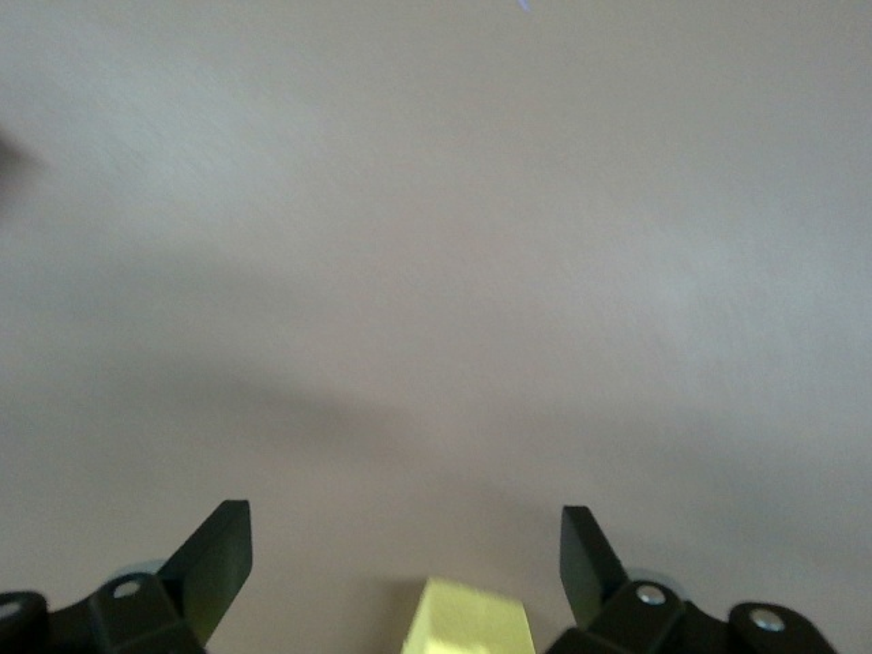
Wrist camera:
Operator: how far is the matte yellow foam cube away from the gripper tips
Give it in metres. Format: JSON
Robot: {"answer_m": 0.156}
